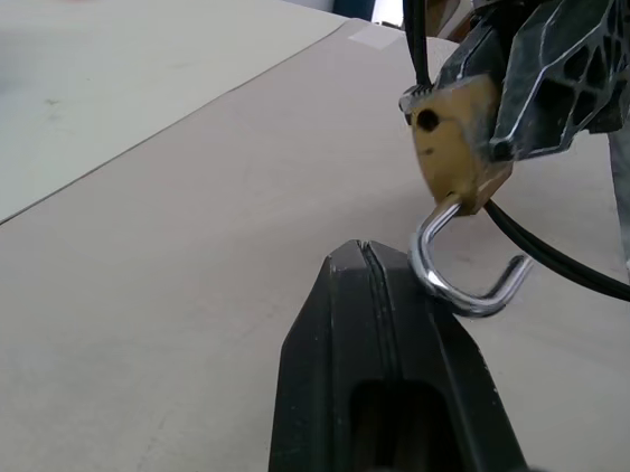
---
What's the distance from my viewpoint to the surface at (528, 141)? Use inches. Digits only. 3.4
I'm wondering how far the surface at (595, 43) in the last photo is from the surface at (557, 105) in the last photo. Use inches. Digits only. 0.7
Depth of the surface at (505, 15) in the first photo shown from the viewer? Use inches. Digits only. 4.6
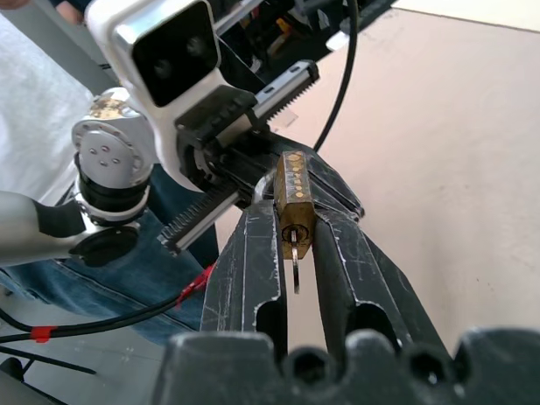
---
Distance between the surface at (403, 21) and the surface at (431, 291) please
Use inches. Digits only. 17.2
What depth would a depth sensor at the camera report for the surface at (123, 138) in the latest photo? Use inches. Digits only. 9.2
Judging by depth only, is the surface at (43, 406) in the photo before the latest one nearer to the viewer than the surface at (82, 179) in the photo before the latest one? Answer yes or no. yes
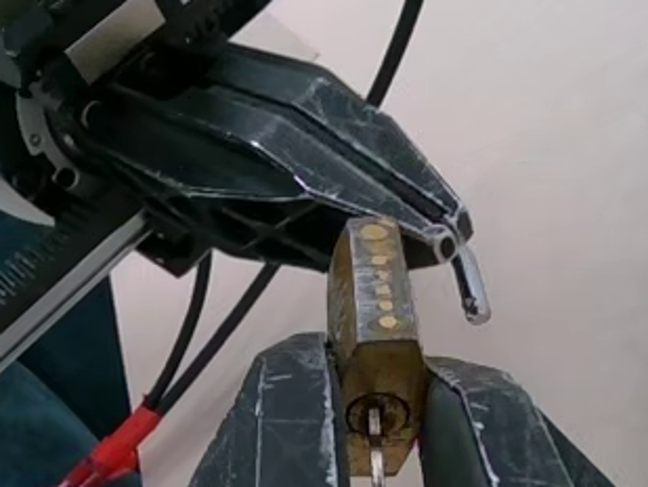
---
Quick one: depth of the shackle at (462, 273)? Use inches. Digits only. 4.6
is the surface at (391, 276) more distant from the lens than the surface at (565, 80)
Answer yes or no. no
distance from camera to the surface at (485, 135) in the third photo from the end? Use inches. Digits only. 3.3
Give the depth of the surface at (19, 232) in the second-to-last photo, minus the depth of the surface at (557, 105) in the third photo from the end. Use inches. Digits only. 7.2
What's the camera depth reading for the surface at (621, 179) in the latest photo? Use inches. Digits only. 11.1
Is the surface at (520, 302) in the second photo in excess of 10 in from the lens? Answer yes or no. no
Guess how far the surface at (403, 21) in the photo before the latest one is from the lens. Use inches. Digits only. 19.8
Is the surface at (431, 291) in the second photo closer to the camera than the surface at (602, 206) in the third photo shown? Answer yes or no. yes
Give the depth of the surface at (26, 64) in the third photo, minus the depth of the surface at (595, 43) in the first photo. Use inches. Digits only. 1.7
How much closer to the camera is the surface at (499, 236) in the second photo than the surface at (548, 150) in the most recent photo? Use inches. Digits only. 3.6
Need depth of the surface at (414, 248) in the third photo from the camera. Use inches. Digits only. 4.4
